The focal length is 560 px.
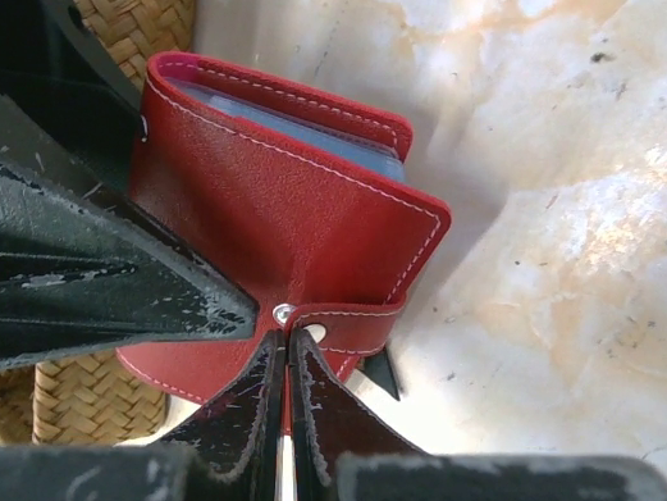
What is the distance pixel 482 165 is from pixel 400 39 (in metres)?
0.045

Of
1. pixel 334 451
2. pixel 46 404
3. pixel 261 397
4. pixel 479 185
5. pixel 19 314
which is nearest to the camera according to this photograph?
pixel 334 451

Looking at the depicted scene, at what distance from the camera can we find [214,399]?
96 mm

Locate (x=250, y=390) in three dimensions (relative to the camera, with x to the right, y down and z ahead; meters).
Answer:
(-0.015, 0.025, 0.099)

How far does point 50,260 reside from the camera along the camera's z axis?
0.123m

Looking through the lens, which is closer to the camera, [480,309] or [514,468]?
[514,468]

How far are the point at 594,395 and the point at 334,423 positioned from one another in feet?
0.272

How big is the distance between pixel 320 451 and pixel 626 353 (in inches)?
3.65

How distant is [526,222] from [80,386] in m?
0.178

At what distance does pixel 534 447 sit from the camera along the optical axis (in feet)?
0.486

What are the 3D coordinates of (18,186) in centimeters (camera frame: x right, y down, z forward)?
(-6.5, -1.3, 11.0)

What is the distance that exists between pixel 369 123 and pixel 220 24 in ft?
0.339

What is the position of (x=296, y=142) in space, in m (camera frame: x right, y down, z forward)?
(-0.009, -0.025, 0.128)

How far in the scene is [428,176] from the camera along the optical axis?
0.529 ft

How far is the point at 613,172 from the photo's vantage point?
0.429 feet

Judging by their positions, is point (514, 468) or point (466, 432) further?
point (466, 432)

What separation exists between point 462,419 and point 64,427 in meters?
0.158

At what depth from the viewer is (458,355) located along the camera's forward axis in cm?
16.0

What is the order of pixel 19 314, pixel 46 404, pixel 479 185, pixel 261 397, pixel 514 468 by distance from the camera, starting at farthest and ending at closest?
pixel 46 404
pixel 479 185
pixel 19 314
pixel 261 397
pixel 514 468

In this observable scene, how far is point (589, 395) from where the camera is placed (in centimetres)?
13.8

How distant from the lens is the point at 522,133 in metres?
0.143

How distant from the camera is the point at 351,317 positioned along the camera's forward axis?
148 mm

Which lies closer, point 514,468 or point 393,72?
point 514,468
